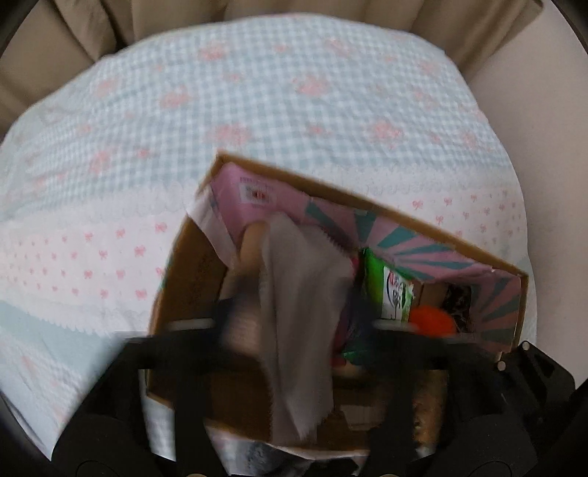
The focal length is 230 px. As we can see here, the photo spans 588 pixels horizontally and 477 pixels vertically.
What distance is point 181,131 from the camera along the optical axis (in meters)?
0.24

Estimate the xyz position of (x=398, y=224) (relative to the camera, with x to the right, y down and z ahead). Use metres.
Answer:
(0.068, -0.001, 0.138)

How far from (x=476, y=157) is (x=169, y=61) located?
52.2 centimetres

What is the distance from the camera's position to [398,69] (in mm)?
288

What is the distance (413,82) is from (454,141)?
0.403ft

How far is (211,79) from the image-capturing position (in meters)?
0.25

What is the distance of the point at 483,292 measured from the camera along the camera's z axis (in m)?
0.18

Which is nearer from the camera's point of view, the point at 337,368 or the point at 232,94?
the point at 337,368

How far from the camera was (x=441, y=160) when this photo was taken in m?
0.27

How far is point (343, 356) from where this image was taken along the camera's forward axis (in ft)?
0.48

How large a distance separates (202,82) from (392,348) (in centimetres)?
34.4

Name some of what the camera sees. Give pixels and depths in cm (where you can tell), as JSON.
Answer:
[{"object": "grey cloth", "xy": [301, 312]}, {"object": "green packet", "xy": [393, 294], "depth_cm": 16.5}, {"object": "bed cover", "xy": [257, 92], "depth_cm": 25.4}, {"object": "open cardboard box", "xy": [404, 217], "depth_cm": 13.3}]

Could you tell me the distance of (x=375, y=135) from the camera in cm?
26.1

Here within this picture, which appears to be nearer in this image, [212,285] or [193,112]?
[212,285]

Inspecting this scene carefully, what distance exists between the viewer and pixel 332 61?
27.1 centimetres

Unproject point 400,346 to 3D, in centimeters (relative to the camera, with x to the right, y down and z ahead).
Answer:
(3.6, 4.0, 6.2)

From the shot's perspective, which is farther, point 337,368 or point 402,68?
point 402,68

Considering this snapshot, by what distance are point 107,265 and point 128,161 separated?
13.2 centimetres
